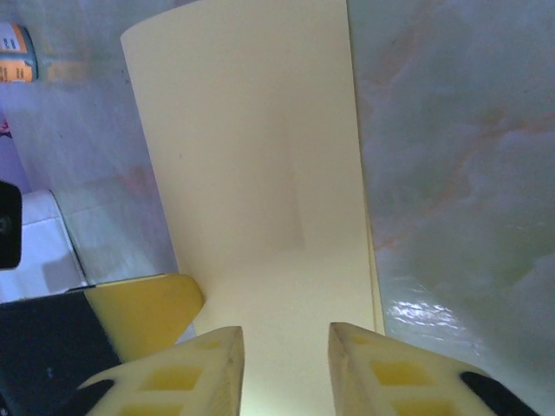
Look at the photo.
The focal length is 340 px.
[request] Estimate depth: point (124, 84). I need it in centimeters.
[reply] 20.2 cm
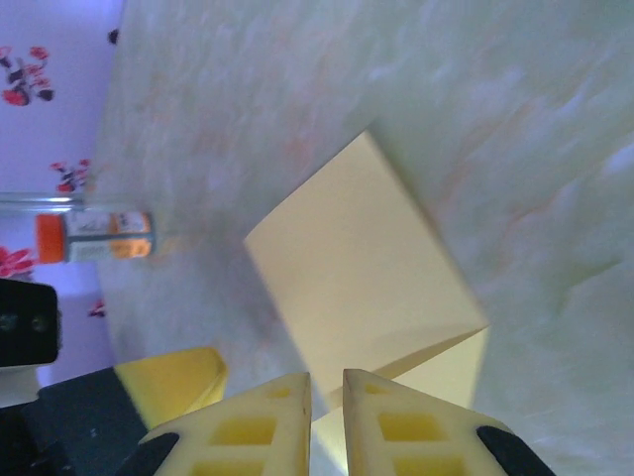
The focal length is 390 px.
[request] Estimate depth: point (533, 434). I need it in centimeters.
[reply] 14.2 cm
